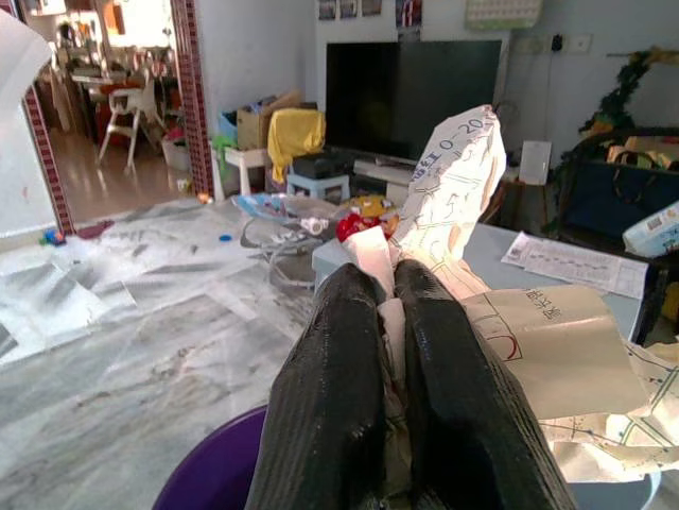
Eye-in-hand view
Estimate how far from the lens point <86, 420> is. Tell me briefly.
Along the camera's viewing axis, point <86, 420> is 1167mm out.
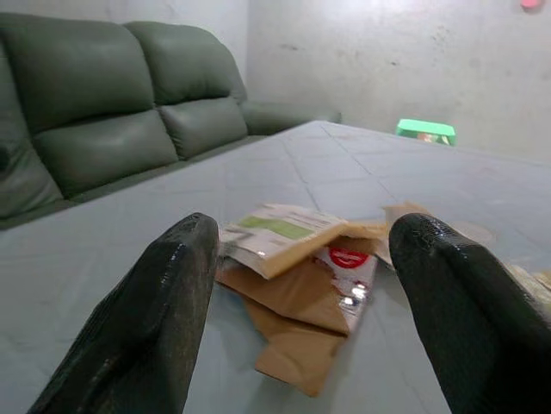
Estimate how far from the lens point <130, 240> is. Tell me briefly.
Along the camera's viewing axis, point <130, 240> is 322mm out.
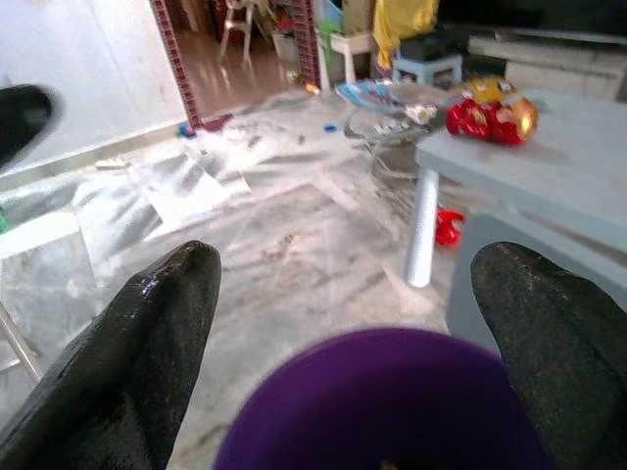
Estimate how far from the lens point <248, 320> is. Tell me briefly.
Along the camera's viewing axis, point <248, 320> is 1142mm out.
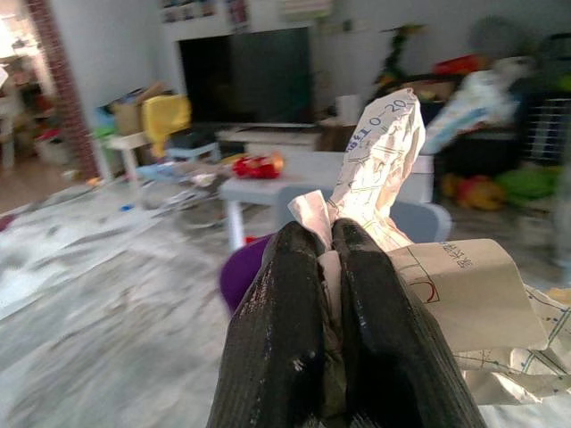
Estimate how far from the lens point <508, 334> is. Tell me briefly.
Along the camera's viewing axis, point <508, 334> is 75mm out.
